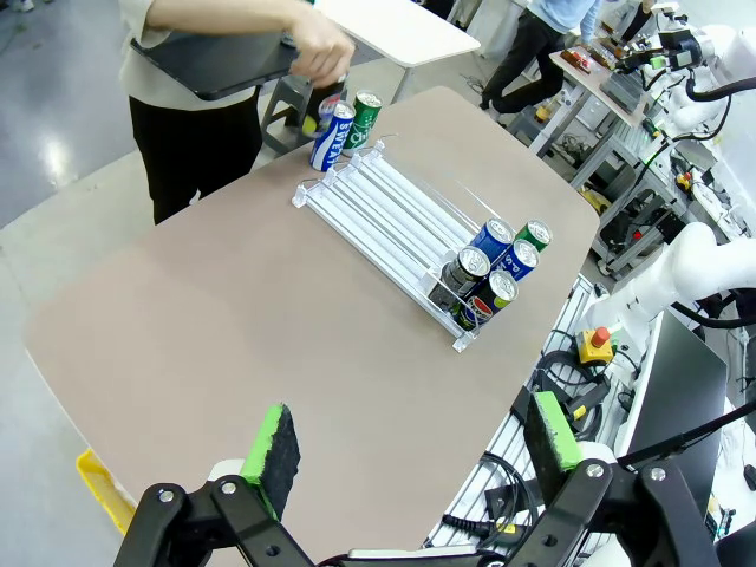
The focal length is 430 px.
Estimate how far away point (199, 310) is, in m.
0.558
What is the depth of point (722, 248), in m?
0.707
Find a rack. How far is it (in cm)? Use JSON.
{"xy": [408, 229], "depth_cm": 76.4}
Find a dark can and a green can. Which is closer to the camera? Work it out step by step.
Dark can: pixel (468, 268), depth ≈ 60.2 cm
Green can: pixel (369, 103), depth ≈ 73.1 cm
Compare the depths: 60.2 < 73.1
Closer: dark can
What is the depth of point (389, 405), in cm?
58.8
